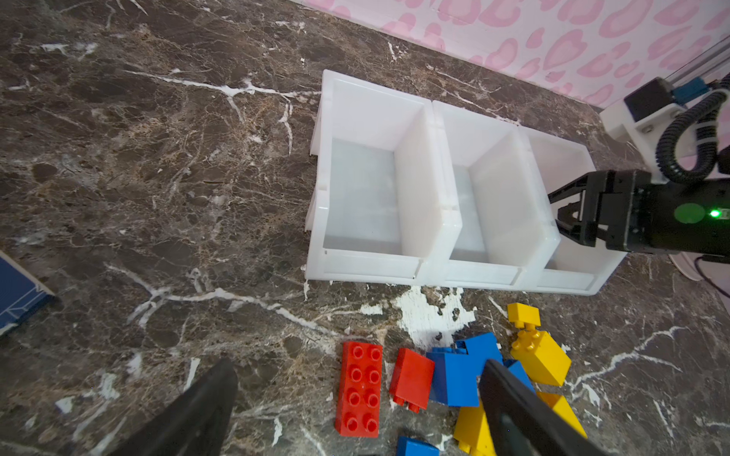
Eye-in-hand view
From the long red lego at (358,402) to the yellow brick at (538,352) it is 0.196 metres.
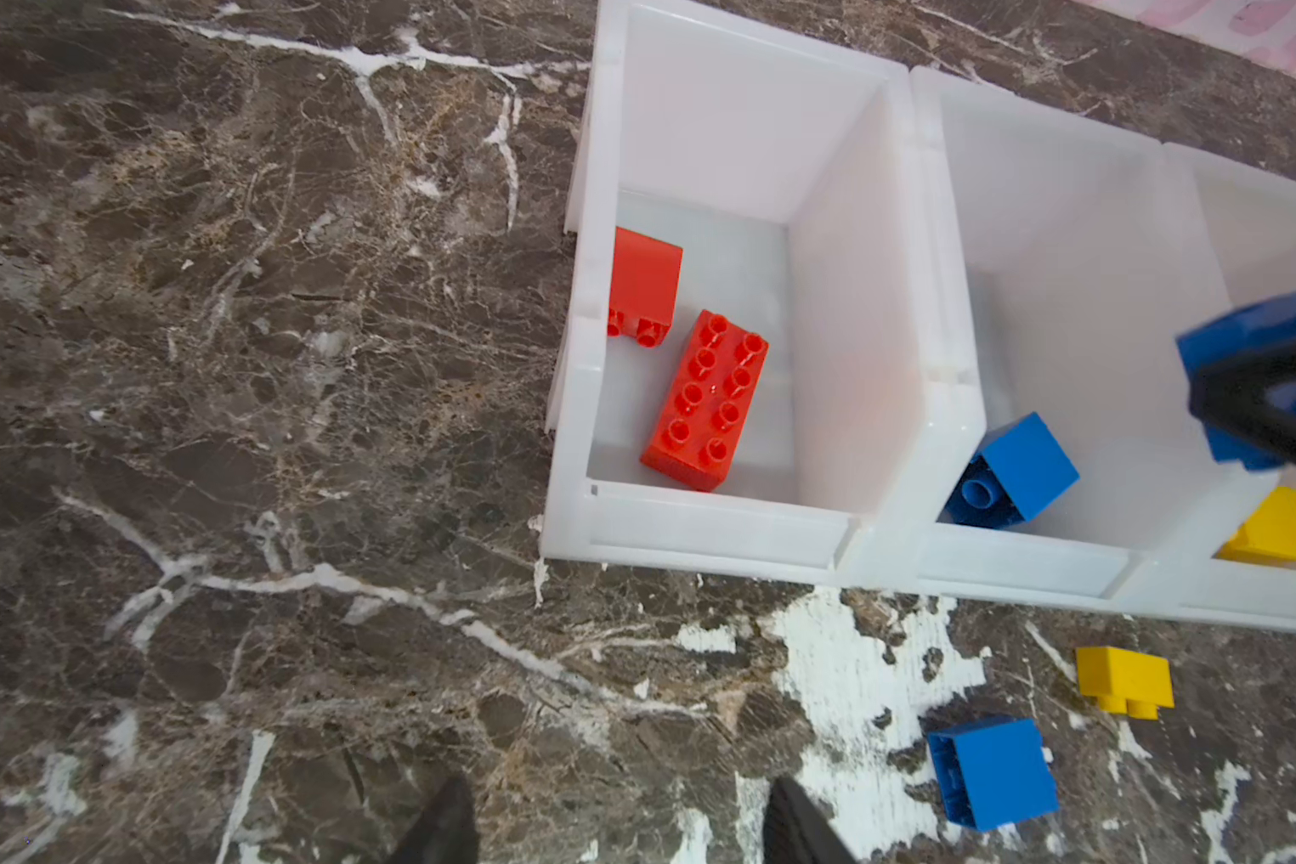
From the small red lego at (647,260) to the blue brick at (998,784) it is 0.237 metres.
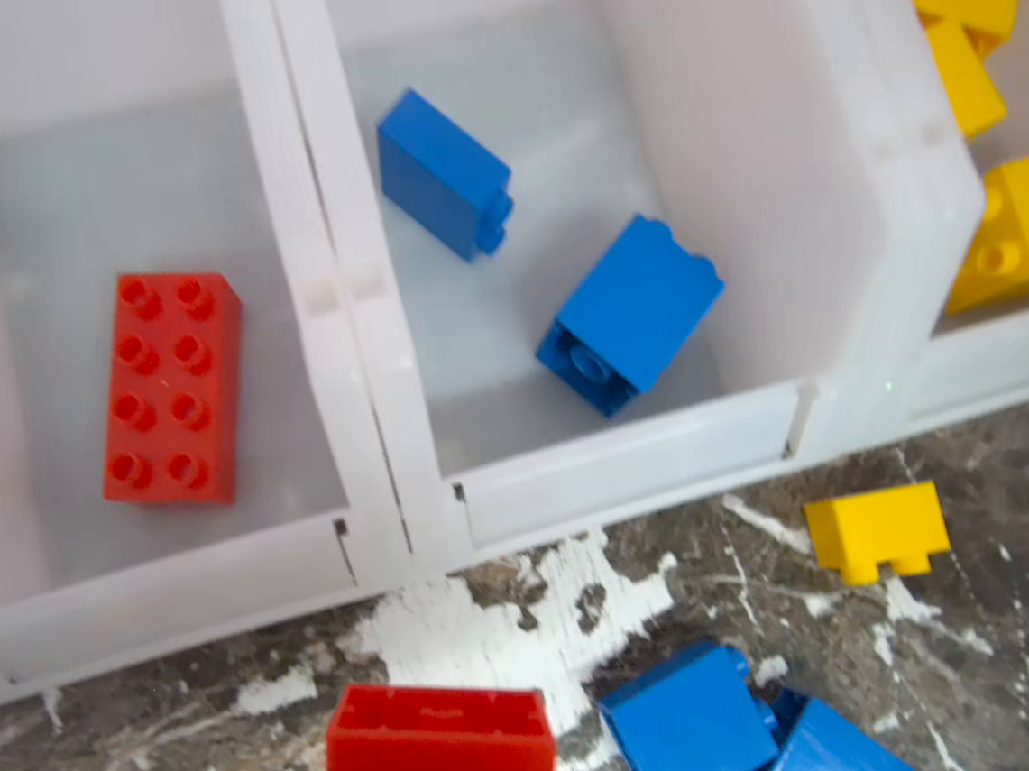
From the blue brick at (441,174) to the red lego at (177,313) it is 0.086 metres.
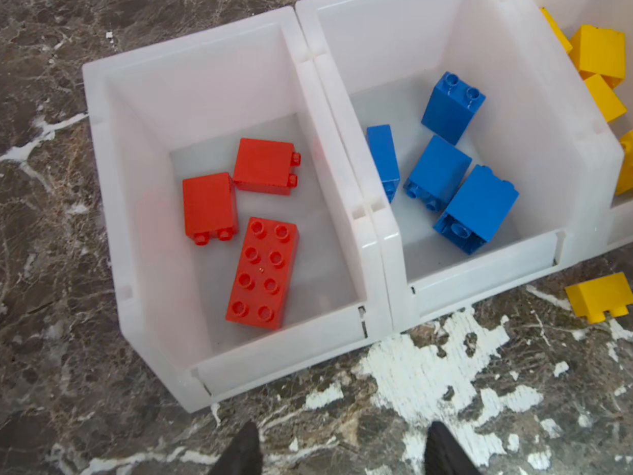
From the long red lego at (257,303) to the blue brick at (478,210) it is 0.146 metres.
